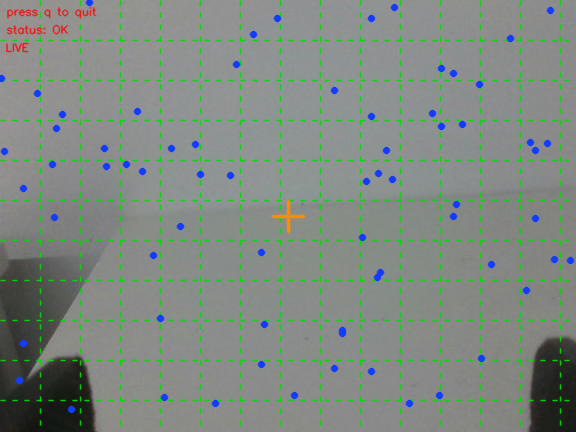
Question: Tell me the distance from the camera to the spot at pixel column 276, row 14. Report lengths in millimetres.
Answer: Approximately 577mm

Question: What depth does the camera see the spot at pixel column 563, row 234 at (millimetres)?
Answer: Approximately 551mm

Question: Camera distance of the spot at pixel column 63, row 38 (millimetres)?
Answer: Approximately 596mm

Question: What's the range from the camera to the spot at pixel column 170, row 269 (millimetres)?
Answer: Approximately 565mm

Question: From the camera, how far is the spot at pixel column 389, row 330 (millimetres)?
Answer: Approximately 457mm

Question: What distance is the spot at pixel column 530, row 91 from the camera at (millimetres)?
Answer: Approximately 590mm

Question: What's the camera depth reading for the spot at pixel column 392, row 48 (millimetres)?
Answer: Approximately 582mm

